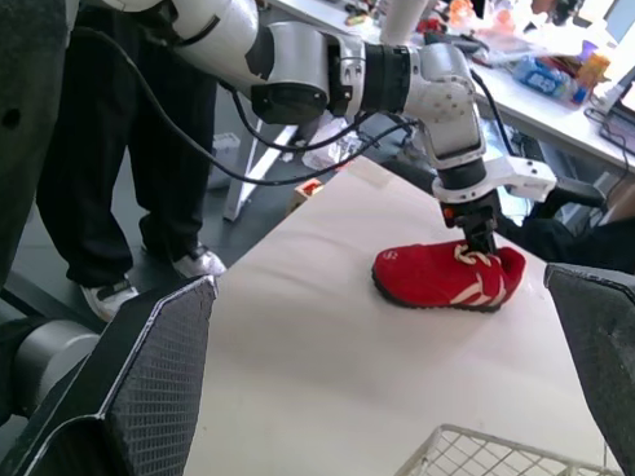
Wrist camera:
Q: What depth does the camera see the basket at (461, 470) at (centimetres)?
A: Somewhere near 39.4 centimetres.
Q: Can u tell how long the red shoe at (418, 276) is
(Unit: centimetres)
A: close to 15.4 centimetres
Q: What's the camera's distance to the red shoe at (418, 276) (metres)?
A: 0.494 metres, roughly.
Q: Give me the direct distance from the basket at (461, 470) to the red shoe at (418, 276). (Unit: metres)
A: I get 0.181 metres.
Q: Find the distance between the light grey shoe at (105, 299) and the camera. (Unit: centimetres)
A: Looks like 116.0 centimetres.
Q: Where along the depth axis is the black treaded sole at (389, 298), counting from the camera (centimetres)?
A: I'd estimate 51.1 centimetres.
